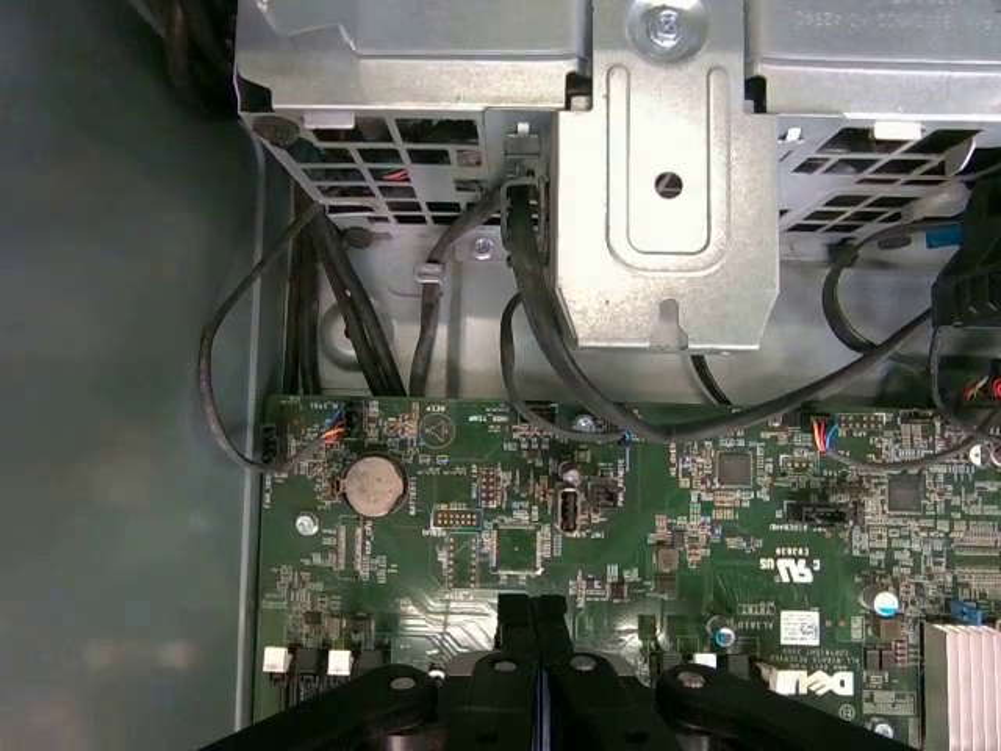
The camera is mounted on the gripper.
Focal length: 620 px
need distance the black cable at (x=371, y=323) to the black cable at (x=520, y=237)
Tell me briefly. Roughly 9.3 cm.
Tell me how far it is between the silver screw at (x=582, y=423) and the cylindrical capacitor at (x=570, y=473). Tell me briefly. Approximately 2.0 cm.
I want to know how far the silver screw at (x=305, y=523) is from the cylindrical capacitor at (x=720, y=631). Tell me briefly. roughly 14.2 cm
